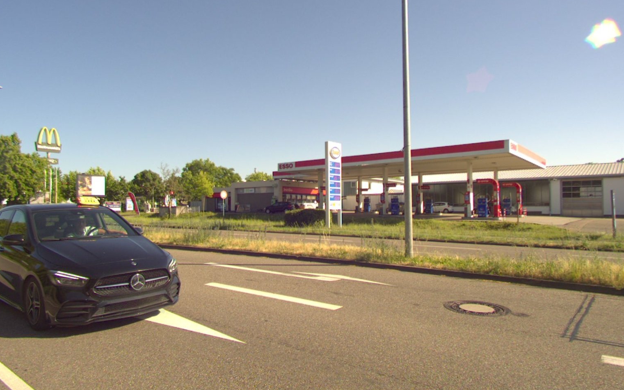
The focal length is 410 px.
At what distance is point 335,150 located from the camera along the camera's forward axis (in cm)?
3177

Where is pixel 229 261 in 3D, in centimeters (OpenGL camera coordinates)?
(-218, -170, -1060)

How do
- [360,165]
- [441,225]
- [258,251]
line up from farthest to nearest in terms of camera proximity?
[360,165]
[441,225]
[258,251]

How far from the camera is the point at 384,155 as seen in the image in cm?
3774

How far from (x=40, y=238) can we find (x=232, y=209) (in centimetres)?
5374

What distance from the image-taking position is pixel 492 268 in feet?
27.1

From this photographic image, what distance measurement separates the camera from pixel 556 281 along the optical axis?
7.42m

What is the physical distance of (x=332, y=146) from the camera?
3157 cm

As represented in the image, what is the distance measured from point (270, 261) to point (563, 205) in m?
50.0

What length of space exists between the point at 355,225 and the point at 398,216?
6.95m

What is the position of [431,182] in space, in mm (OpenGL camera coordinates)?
(16646, 1620, -58910)

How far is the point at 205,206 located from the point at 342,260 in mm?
68757

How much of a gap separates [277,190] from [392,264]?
149 feet

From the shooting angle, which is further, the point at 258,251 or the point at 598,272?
the point at 258,251

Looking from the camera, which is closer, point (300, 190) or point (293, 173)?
point (293, 173)

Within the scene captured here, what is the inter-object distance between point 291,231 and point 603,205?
1540 inches

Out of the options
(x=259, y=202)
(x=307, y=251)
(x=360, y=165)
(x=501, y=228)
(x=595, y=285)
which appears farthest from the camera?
(x=259, y=202)

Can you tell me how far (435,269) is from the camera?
865 centimetres

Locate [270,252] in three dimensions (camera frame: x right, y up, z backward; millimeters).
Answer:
(-1190, -1571, -11473)

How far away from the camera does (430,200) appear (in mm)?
47734

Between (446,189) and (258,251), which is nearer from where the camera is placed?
(258,251)

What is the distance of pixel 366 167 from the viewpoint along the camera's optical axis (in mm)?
41508

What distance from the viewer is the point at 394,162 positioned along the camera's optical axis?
122 feet
